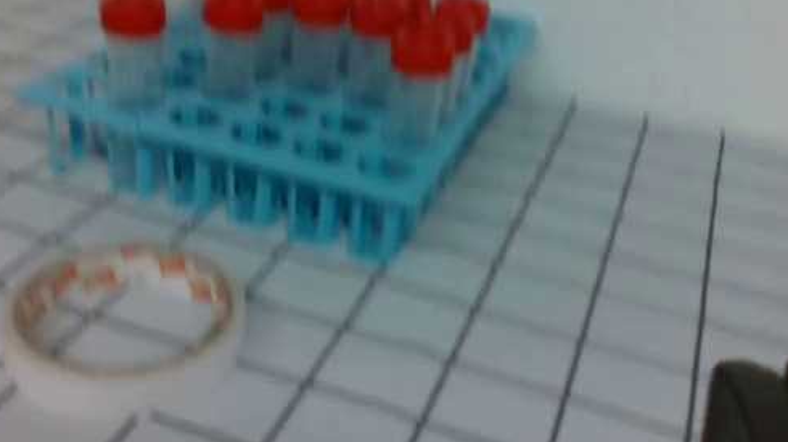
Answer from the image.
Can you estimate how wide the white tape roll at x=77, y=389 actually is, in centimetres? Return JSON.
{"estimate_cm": 8.3}
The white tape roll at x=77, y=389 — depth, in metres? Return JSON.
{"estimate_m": 0.326}
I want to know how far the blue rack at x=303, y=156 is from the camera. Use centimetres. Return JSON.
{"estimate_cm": 42.5}
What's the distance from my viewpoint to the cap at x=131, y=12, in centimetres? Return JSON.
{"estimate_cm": 40.8}
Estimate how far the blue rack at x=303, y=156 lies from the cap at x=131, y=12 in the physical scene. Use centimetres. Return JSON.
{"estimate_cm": 9.5}
